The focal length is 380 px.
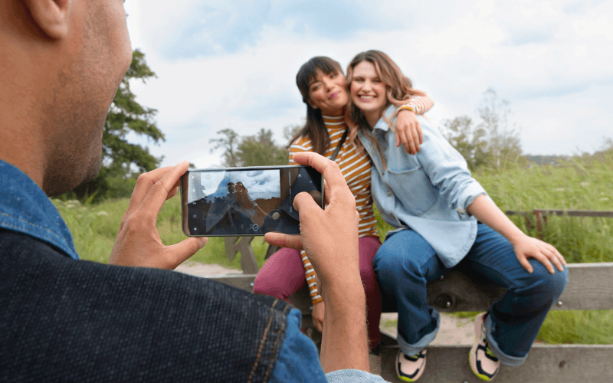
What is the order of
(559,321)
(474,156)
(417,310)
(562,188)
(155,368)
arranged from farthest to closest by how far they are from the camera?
(474,156) > (562,188) > (559,321) > (417,310) > (155,368)

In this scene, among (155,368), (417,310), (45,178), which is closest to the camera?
(155,368)

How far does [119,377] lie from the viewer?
46 cm

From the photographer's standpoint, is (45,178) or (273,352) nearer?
(273,352)

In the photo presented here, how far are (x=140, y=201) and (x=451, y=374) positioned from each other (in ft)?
6.50

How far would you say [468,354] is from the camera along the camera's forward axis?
223 centimetres

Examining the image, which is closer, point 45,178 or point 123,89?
point 45,178

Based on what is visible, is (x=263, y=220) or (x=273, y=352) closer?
(x=273, y=352)

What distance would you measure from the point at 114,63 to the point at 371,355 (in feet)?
6.22

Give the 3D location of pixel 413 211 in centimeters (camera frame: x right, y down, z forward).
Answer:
(63, 12, 223)

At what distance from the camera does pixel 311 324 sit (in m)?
2.18

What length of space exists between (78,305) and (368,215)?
203 centimetres

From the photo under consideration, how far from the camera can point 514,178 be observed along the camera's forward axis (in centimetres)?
433

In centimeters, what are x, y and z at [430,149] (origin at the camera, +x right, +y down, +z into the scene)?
(70, -24, 215)

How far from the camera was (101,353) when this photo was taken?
1.52 feet

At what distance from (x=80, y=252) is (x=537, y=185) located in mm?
5218

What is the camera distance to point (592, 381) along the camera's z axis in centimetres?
221

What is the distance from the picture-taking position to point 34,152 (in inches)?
27.9

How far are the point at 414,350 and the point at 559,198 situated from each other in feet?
8.97

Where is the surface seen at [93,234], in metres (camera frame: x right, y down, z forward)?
(-3.02, 0.60, 5.36)

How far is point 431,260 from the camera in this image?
202 centimetres

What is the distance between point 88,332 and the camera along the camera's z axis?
1.54 ft

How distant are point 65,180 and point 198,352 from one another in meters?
0.67
